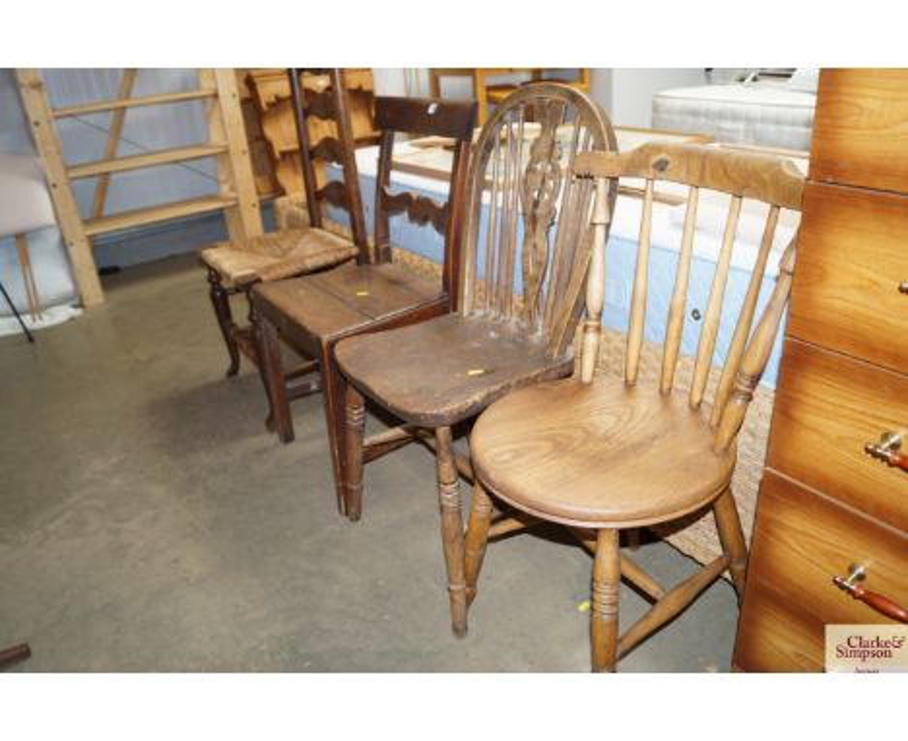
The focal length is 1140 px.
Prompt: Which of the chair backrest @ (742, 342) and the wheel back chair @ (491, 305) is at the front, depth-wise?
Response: chair backrest

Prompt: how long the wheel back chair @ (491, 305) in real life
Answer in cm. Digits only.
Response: 79

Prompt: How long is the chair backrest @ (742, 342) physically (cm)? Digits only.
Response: 41

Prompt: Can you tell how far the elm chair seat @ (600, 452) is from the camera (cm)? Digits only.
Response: 158

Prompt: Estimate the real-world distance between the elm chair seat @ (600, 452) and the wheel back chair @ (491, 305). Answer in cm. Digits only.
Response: 50

